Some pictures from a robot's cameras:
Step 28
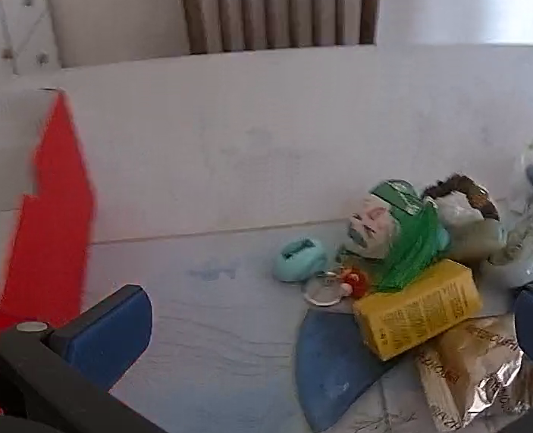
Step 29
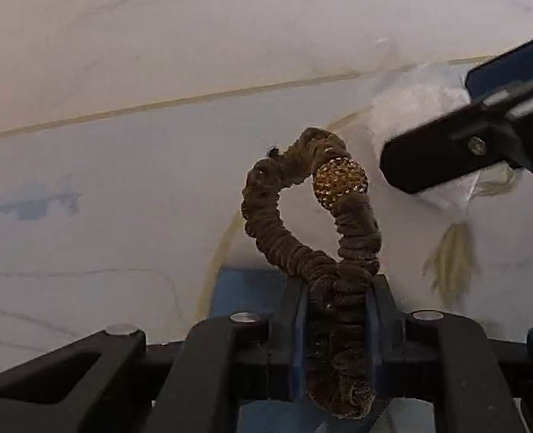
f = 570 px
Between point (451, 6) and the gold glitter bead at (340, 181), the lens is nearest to the gold glitter bead at (340, 181).
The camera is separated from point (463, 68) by 0.259m.
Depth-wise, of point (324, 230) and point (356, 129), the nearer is point (324, 230).
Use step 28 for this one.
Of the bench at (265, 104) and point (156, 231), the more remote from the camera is the bench at (265, 104).
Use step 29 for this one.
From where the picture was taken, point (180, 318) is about 0.179m away.
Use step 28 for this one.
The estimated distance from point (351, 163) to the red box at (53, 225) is 0.261m.
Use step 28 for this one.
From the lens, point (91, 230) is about 0.447m away.
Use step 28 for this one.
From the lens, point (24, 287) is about 0.288m away.
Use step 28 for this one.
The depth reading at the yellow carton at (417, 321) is 0.322m.
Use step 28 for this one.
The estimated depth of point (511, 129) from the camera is 0.516m.
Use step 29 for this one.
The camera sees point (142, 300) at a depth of 0.182m.
